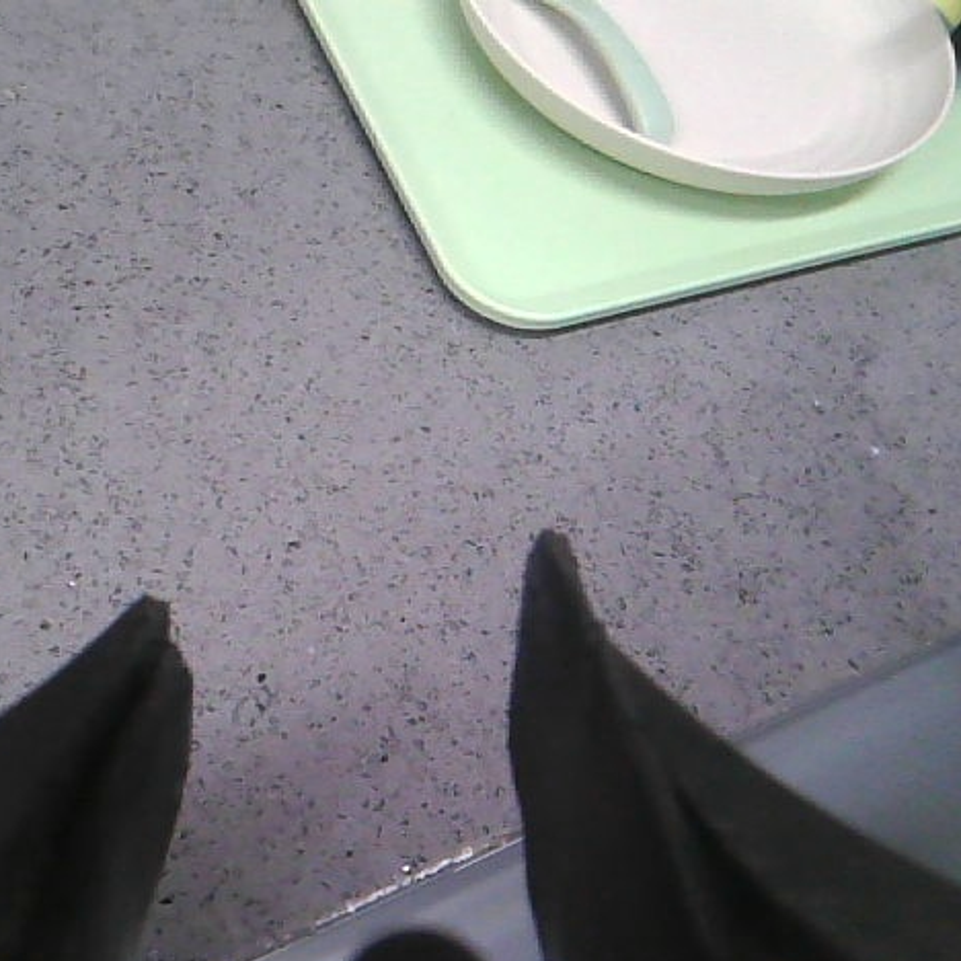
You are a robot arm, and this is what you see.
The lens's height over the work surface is 27.2 centimetres.
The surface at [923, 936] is 21.0 centimetres above the work surface.
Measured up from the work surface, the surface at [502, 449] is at 0.0 centimetres.
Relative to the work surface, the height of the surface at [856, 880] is 20.5 centimetres.
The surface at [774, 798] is 19.7 centimetres above the work surface.
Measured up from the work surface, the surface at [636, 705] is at 18.5 centimetres.
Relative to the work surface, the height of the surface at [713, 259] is 0.0 centimetres.
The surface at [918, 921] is 20.9 centimetres above the work surface.
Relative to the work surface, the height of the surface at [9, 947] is 18.9 centimetres.
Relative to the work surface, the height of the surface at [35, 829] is 19.0 centimetres.
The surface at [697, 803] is 19.6 centimetres above the work surface.
